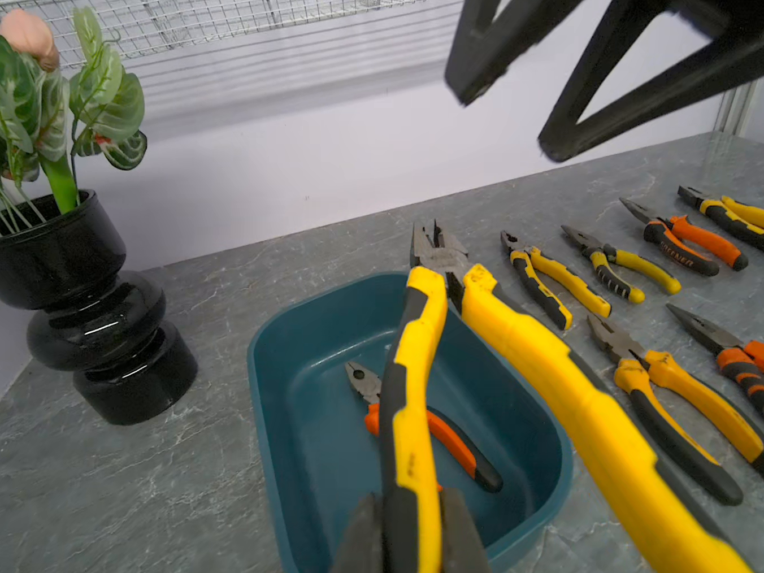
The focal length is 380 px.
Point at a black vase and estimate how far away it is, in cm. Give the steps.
Pixel: (101, 331)
Edges: (29, 228), (165, 409)
Apparent span = sqrt((165 - 29)^2 + (409 - 228)^2) = 226 px
True span ≈ 17.6 cm
Distance = focal length * true span / apparent span = 380 * 17.6 / 226 = 29.6 cm
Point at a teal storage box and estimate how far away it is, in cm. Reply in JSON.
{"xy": [320, 449], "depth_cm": 30.3}
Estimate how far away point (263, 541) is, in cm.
26.0
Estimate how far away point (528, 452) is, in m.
0.25
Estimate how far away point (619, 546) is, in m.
0.23
